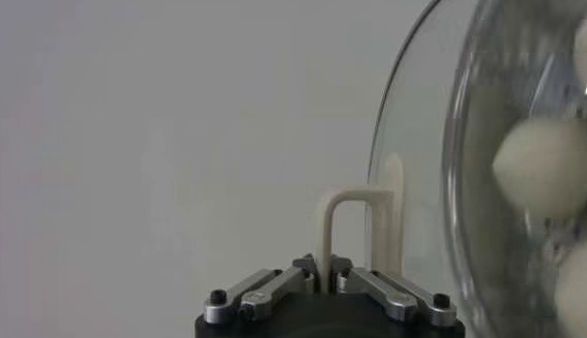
**What depth would a depth sensor at the camera report for pixel (69,307)? In inches, please. Roughly is fine. Format: JSON**
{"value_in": 21}

**Estimate the true distance between pixel (217,103) and pixel (164,200). In inches, please. Roughly is fine. Format: JSON**
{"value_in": 7}

**What is the true 3D distance from pixel (59,262) to pixel (119,109)? In inches, please. Roughly is fine. Format: JSON**
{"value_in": 10}

**How far does pixel (59,262) lie from the point of view of this shot? In inches, please. Roughly is fine. Format: JSON**
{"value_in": 21}

**Report the depth value at pixel (119,109). In inches, please. Roughly is fine. Format: JSON**
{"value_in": 20}

**How far away does pixel (164,200) sit from the point where this was shot? In inches, please. Roughly is fine. Format: JSON**
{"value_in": 21}

**How far off is pixel (69,307) from pixel (81,317)? In inches, please. Roughly is fine. Format: JSON**
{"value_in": 1}

